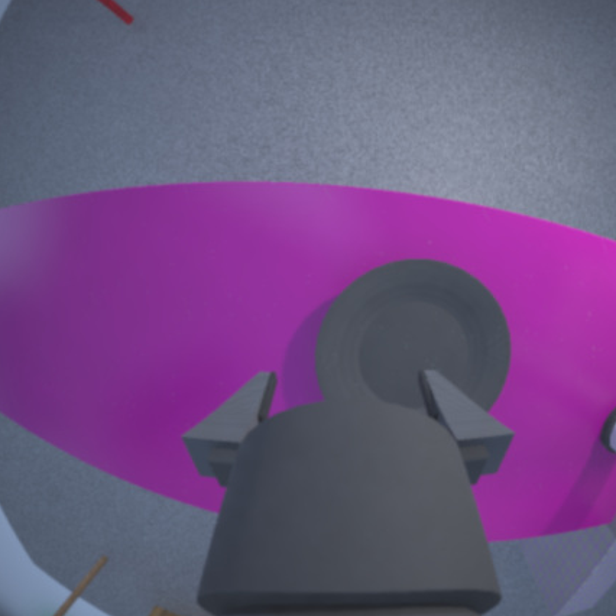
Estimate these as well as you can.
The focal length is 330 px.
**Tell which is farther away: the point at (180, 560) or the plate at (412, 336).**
The point at (180, 560).

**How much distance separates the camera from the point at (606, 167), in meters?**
~0.942 meters.

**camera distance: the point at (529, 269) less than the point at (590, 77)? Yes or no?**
Yes.

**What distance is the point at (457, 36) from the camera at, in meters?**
~0.993 meters.

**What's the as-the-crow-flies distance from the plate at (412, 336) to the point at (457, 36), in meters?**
~1.492 meters.

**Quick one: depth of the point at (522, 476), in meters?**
~0.375 meters.

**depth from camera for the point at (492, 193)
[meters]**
~1.088 meters.

